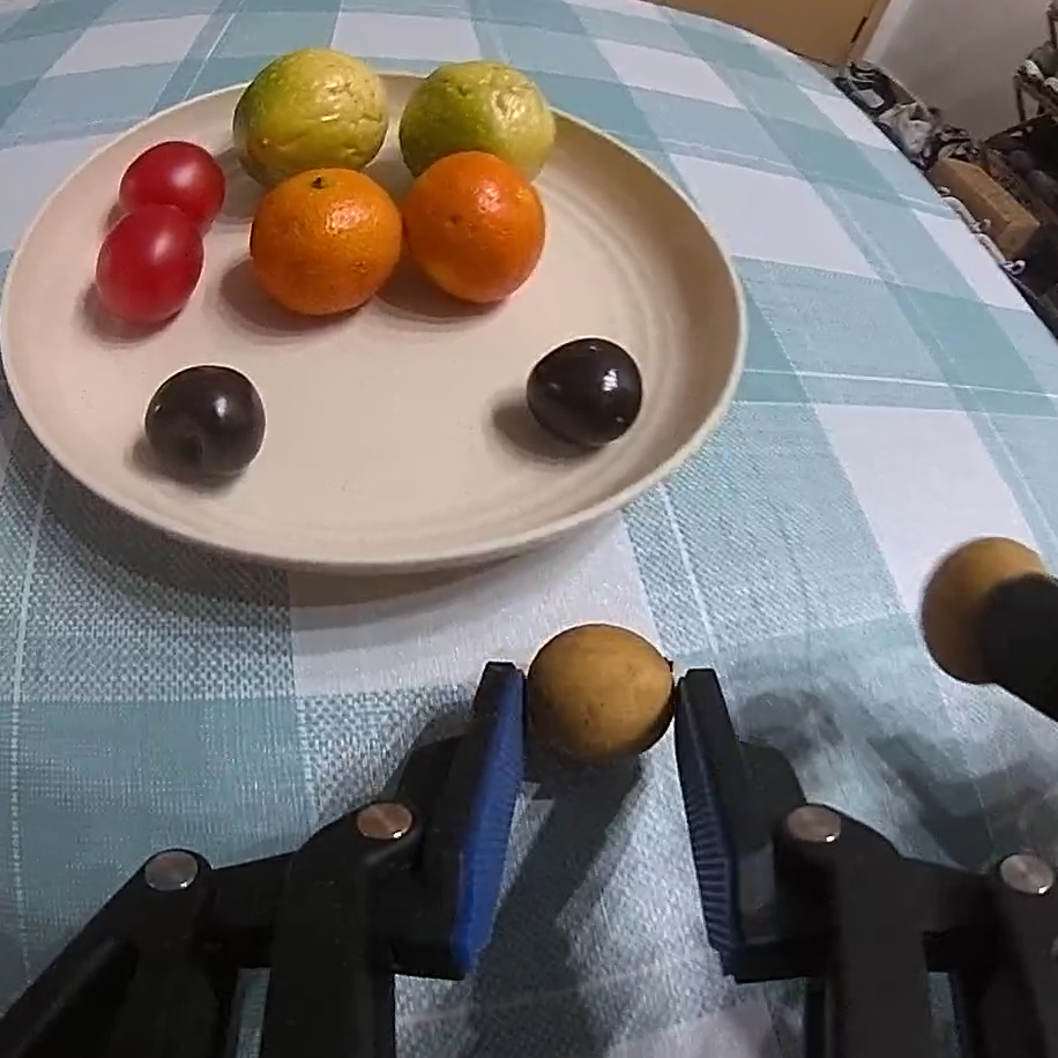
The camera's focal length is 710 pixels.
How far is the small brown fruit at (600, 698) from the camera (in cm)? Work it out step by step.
Physical size ~ 2.5 cm
Edges: (600, 623), (600, 766)
Size in pixels = 766 - 623 = 143 px
Depth = focal length * physical size / size in pixels = 710 * 2.5 / 143 = 12.4 cm
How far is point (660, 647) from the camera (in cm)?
15.2
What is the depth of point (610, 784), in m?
0.131
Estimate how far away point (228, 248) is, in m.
0.176
